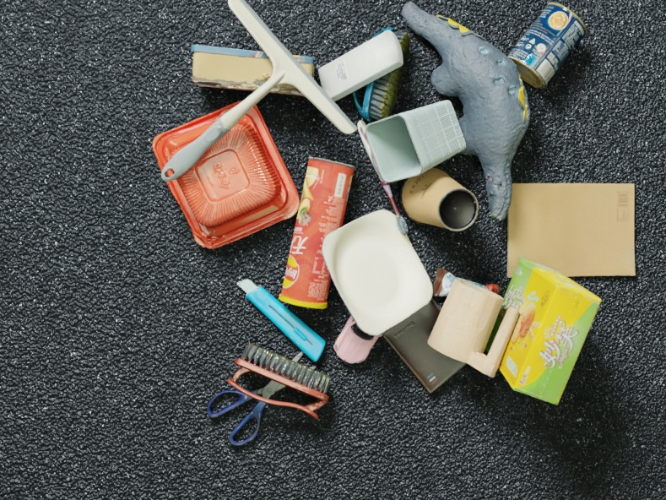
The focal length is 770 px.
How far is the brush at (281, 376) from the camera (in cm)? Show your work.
Opposite edges: (234, 363), (328, 400)
Real span across the line of sight ≈ 14.7 cm
Apparent span = √((328 − 234)² + (400 − 363)²) = 101 px
Distance = focal length × real span ÷ apparent span = 770 × 14.7 ÷ 101 = 112.1 cm
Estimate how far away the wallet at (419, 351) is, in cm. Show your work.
Opposite edges: (408, 317), (452, 376)
Real span across the line of sight ≈ 11.3 cm
Apparent span = √((452 − 408)² + (376 − 317)²) = 74 px
Distance = focal length × real span ÷ apparent span = 770 × 11.3 ÷ 74 = 117.6 cm
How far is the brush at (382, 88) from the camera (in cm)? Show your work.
Opposite edges: (410, 39), (359, 114)
Real span across the line of sight ≈ 13.4 cm
Apparent span = √((410 − 359)² + (114 − 39)²) = 91 px
Distance = focal length × real span ÷ apparent span = 770 × 13.4 ÷ 91 = 113.4 cm
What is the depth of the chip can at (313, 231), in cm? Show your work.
Opposite edges: (332, 160), (301, 307)
Real span across the line of sight ≈ 21.9 cm
Apparent span = √((332 − 301)² + (307 − 160)²) = 150 px
Distance = focal length × real span ÷ apparent span = 770 × 21.9 ÷ 150 = 112.4 cm
